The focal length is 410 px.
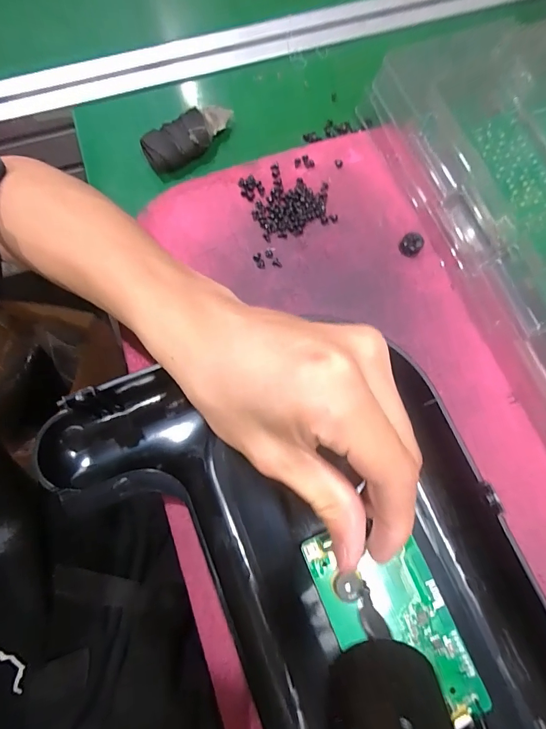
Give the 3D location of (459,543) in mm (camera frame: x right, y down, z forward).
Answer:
(105, 101, 229)

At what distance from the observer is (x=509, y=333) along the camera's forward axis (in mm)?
252

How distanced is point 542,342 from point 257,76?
0.29 meters

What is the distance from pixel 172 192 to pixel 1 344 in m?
0.81

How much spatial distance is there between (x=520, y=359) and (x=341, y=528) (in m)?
0.17

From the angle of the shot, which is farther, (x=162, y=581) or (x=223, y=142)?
(x=162, y=581)

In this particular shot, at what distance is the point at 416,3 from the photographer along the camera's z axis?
35.9cm

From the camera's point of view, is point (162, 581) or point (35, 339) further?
point (35, 339)

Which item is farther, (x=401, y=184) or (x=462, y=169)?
(x=401, y=184)

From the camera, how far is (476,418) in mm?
256

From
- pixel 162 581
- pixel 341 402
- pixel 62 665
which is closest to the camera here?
pixel 341 402

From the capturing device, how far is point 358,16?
351 millimetres

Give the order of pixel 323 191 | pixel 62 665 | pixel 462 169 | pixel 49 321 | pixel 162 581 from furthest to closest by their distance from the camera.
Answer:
pixel 49 321 → pixel 162 581 → pixel 62 665 → pixel 323 191 → pixel 462 169

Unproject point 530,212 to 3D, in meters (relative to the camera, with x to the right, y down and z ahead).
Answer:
(0.167, -0.098, 0.264)

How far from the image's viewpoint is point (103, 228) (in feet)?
0.74

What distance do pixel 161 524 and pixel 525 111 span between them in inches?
18.93

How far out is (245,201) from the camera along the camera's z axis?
291 mm

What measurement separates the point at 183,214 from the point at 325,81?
0.540ft

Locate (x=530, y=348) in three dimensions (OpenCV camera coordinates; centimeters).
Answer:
(15.6, -1.0, 24.8)

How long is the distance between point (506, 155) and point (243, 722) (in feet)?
1.23

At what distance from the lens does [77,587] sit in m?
0.37

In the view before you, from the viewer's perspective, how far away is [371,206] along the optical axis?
290mm

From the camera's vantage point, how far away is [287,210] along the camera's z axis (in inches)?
11.23
